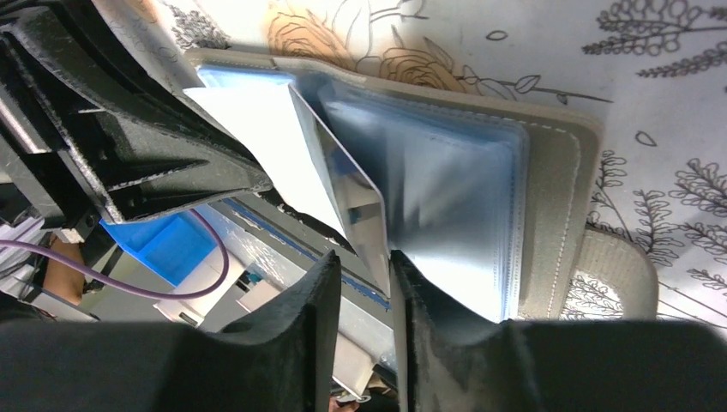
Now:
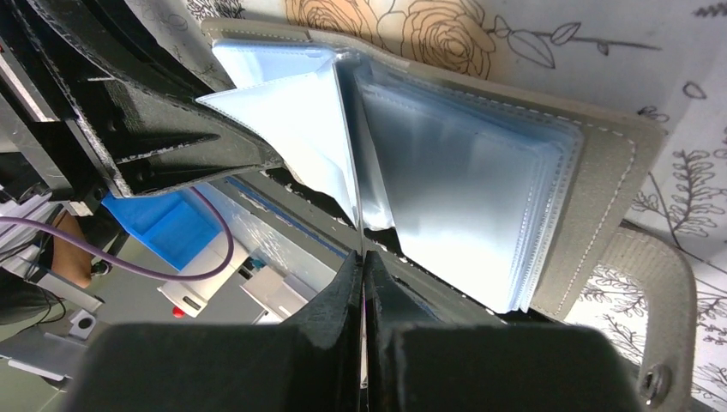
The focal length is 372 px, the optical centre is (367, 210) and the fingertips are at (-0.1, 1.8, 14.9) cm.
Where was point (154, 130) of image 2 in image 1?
[145, 157]
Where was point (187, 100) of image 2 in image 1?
[175, 128]
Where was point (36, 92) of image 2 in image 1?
[28, 125]
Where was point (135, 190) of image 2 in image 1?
[127, 216]
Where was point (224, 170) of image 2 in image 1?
[214, 194]
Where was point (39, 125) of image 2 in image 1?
[32, 157]
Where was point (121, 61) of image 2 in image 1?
[111, 93]
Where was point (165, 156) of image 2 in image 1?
[156, 182]
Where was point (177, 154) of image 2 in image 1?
[167, 179]
